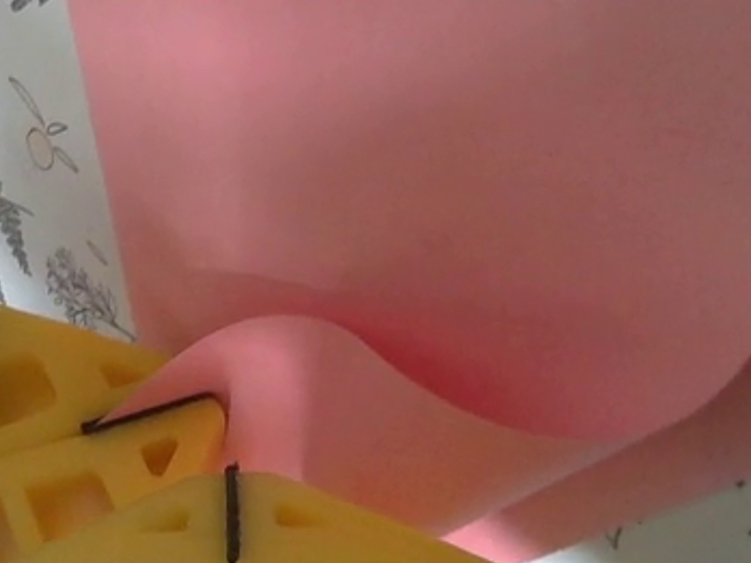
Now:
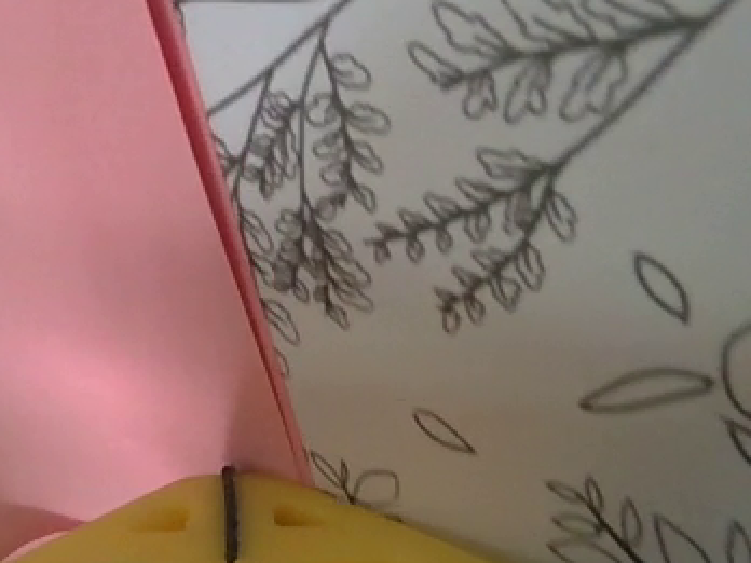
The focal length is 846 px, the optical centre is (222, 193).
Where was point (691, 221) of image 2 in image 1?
out of view
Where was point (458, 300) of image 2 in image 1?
out of view
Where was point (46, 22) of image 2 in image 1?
out of view
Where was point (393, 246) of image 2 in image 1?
out of view
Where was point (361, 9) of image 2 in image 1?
out of view
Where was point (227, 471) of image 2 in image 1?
on the gripper
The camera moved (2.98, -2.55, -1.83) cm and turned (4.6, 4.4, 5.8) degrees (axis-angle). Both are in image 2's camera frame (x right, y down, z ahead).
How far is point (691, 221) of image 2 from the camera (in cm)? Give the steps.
Same point in image 1: out of view, so can't triangulate
Depth by eye ≈ 5.2 cm
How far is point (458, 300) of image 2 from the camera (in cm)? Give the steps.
Same point in image 1: out of view, so can't triangulate
Depth by eye ≈ 6.6 cm
